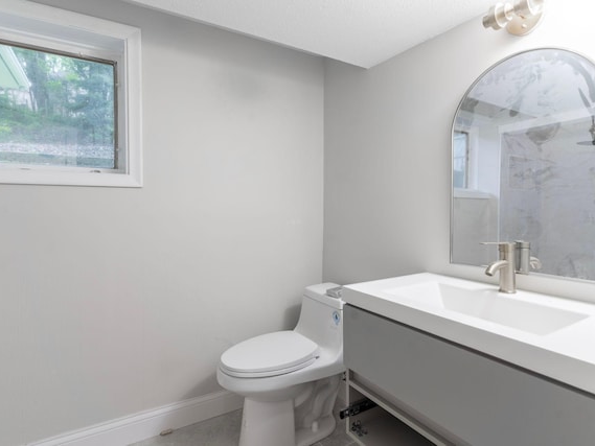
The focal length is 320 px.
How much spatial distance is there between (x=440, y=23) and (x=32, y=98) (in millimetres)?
1812

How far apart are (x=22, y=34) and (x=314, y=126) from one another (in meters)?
1.48

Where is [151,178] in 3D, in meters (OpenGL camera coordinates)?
(-0.73, 0.23, -1.67)

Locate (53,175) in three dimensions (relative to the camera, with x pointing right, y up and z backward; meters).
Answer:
(-1.07, 0.21, -1.47)

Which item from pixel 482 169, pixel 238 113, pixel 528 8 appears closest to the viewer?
pixel 528 8

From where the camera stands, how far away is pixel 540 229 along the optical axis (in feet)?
3.47

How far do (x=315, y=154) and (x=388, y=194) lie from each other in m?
0.68

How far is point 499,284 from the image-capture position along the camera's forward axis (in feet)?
3.68

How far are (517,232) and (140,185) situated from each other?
165cm

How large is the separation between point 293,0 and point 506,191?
3.48 ft

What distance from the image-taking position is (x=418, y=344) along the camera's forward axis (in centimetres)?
86

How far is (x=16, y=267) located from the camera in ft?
4.71

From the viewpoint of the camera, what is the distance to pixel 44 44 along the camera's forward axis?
4.99 feet

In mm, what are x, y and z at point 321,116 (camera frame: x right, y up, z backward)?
(162, 708, -2143)

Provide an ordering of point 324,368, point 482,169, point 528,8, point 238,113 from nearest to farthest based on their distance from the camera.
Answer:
point 528,8
point 482,169
point 324,368
point 238,113

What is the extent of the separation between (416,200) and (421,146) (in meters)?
0.25

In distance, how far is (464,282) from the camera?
1.23 meters

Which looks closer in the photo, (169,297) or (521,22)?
(521,22)

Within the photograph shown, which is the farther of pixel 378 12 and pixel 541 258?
pixel 378 12

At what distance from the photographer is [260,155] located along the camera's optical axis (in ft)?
6.38

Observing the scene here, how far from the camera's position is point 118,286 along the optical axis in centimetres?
162

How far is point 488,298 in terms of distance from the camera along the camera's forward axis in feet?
3.53

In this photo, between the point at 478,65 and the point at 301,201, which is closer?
the point at 478,65
